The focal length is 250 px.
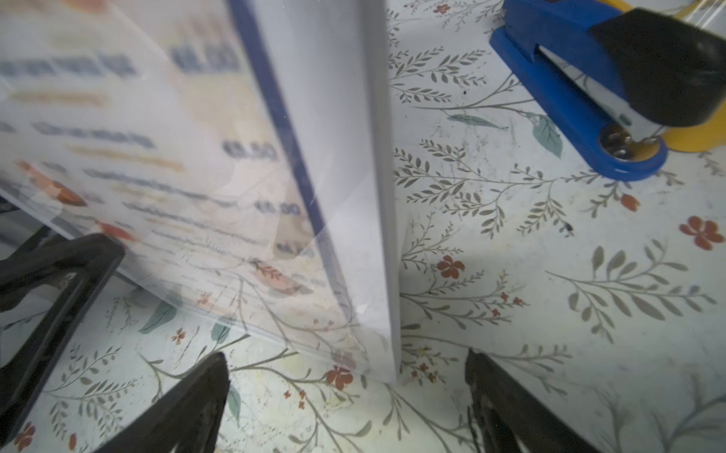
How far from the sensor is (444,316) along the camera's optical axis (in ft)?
0.493

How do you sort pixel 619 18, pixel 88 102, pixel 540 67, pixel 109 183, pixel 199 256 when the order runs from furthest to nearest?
pixel 540 67 → pixel 619 18 → pixel 199 256 → pixel 109 183 → pixel 88 102

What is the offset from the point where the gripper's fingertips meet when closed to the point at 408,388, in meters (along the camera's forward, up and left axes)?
(0.045, -0.035, -0.031)

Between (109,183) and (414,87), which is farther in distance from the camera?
(414,87)

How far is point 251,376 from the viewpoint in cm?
16.3

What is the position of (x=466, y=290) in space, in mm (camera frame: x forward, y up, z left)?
(153, -38, -69)

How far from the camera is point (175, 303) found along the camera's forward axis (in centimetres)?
18.5

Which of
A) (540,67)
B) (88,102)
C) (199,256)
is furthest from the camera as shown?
(540,67)

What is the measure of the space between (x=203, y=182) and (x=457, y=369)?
147 millimetres

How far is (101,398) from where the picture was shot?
0.182m

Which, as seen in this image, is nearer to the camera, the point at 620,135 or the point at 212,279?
the point at 212,279

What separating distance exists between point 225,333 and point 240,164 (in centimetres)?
15.8

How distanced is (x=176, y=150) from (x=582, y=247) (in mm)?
199

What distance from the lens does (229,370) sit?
16.8cm

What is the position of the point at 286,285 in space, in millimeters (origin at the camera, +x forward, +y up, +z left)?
(108, -25, 28)

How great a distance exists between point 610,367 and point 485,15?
27.8 centimetres

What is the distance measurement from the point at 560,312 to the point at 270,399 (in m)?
0.173

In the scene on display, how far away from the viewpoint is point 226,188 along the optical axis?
6.9 centimetres

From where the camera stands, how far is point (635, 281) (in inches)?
5.33

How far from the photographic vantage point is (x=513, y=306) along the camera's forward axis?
0.473ft

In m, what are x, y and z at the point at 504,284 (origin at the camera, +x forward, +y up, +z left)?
(0.150, -0.034, -0.090)

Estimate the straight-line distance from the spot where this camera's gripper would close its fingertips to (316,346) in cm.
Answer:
6.4

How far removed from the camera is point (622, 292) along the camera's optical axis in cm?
13.5

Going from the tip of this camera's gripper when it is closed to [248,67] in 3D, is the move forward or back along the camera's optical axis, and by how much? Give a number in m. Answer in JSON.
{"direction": "back", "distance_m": 0.051}

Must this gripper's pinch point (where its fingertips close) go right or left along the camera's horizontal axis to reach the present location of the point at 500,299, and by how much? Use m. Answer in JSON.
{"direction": "right", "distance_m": 0.086}

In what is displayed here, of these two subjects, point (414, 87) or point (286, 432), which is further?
point (414, 87)

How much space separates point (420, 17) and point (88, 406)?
0.423 meters
